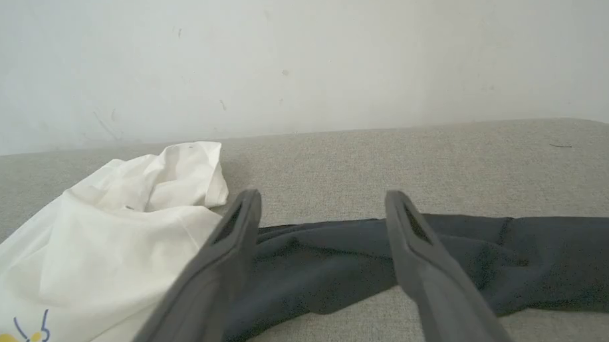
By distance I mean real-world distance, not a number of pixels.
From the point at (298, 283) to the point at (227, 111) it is 423mm.
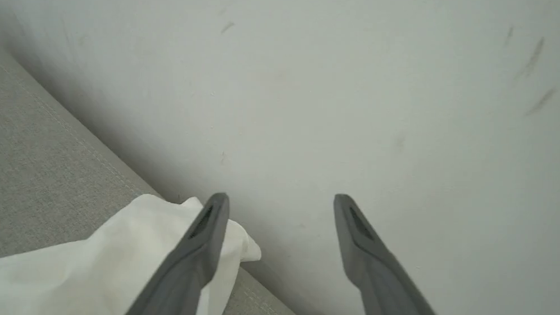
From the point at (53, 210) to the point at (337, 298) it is 266mm.
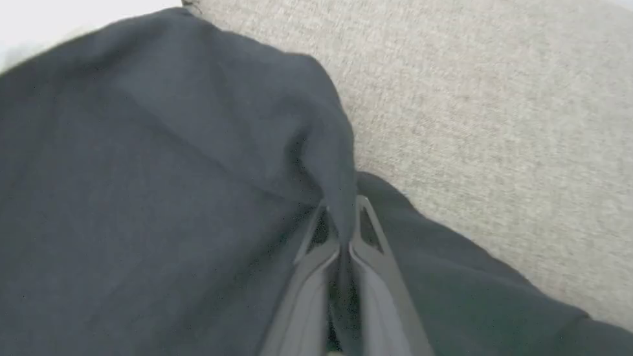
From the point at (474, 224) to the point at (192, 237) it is 104mm.
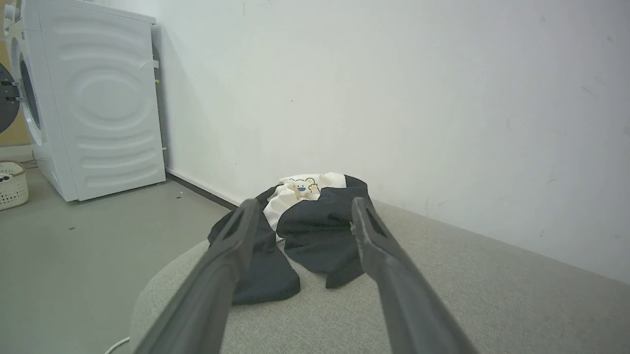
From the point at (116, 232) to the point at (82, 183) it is 294mm.
